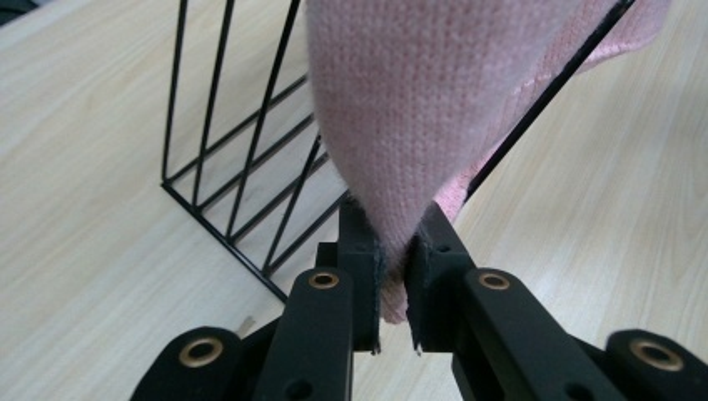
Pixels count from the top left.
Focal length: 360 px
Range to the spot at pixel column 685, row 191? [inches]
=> Approximately 12 inches.
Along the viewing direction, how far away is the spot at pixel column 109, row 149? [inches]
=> Approximately 10 inches.
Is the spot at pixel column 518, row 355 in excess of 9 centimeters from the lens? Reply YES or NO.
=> NO.
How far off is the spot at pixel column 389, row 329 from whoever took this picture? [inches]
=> Approximately 9 inches.
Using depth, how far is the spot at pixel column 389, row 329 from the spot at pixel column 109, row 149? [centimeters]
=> Approximately 23 centimeters.
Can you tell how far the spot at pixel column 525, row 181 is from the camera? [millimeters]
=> Approximately 281 millimeters.
